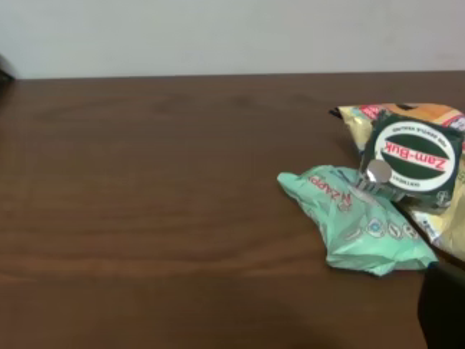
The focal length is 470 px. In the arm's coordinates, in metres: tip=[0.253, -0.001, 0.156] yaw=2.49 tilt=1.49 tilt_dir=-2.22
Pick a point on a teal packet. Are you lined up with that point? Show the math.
Teal packet: at (373, 243)
Where the gripper would land if lowered vertically: below the picture
Error right in the picture ≈ 0.131 m
Error up in the picture ≈ 0.173 m
Picture right, in the arm's axes = (cos(yaw), sin(yaw)) = (cos(2.49), sin(2.49)) = (-0.795, 0.606)
Picture up, in the arm's axes = (-sin(yaw), cos(yaw)) = (-0.606, -0.795)
Move = error right × picture right + error up × picture up = 0.131 × (-0.795, 0.606) + 0.173 × (-0.606, -0.795) = (-0.209, -0.058) m
Target = tip + move = (0.253, -0.001) + (-0.209, -0.058) = (0.044, -0.059) m
Length of the move = √((-0.209)² + (-0.058)²) = 0.217 m
Lined up (within 0.02 m)? 0.217 ≥ 0.02, so no
